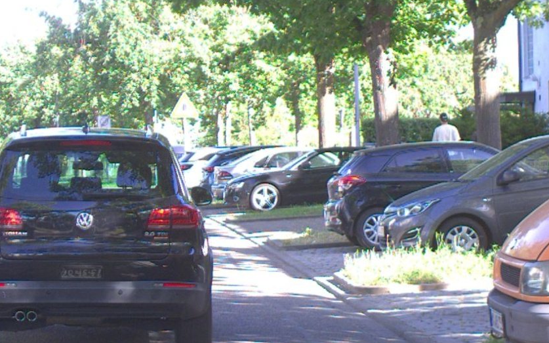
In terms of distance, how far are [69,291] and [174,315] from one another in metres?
0.73

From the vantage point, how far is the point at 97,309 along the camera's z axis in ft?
49.8

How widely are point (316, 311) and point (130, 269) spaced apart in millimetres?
6251

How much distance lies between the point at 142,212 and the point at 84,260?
19.8 inches

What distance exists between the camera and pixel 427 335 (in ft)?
60.3

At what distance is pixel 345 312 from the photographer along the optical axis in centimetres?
2128

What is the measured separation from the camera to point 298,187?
163 feet

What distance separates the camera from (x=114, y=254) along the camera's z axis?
15196mm

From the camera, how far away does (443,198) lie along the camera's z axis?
2651 centimetres

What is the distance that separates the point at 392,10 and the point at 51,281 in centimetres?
3104

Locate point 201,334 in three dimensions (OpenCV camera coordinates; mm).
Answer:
(-515, 1130, 15726)

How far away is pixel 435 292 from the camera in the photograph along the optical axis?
75.2 ft

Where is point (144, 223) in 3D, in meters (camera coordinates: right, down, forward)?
(-0.88, 0.35, 15.22)

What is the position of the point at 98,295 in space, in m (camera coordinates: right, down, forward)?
(-1.19, 0.83, 15.08)

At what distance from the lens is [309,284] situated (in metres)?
25.8

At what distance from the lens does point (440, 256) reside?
24.7m
